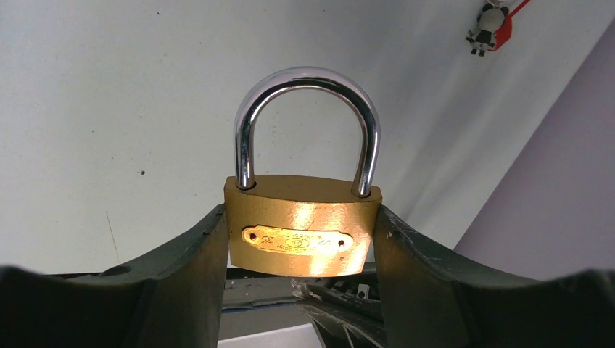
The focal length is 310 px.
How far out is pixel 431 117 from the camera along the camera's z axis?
1.440 ft

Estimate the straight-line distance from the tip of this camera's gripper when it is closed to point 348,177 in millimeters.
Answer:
274

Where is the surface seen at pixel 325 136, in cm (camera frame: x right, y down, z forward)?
(1.9, -4.4, 36.4)

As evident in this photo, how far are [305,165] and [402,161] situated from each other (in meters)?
0.164

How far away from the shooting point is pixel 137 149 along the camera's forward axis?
10.56 inches

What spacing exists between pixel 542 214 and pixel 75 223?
0.781m

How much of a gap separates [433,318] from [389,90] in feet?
1.107

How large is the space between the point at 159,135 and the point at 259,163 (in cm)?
10.4

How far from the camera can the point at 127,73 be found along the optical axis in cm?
23.7

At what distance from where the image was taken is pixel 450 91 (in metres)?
0.431

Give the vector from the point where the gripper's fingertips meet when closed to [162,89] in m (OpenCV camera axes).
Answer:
(-0.119, -0.088, 0.105)

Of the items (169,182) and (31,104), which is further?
(169,182)

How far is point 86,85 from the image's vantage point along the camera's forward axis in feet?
0.748

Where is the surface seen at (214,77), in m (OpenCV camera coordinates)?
(-0.083, -0.084, 0.269)

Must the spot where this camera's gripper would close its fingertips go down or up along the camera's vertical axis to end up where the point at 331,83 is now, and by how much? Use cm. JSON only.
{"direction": "up", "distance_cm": 5.0}

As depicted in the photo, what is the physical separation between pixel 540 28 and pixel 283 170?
442 millimetres

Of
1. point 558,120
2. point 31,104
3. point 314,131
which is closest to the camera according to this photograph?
point 31,104

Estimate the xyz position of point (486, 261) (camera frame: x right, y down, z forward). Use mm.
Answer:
(405, 200, 711)

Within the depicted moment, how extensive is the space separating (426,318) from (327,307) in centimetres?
13.8

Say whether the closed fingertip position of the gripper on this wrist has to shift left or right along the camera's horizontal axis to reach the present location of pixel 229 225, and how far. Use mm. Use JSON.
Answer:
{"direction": "left", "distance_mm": 32}

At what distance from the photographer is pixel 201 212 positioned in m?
0.333

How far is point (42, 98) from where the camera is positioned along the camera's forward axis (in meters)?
0.220

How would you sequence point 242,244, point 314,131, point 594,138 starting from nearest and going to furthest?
point 242,244, point 314,131, point 594,138

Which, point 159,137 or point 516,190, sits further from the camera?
point 516,190

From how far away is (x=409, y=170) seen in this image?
47.7 cm

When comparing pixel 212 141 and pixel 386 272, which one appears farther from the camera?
pixel 212 141

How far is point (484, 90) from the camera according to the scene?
1.537 ft
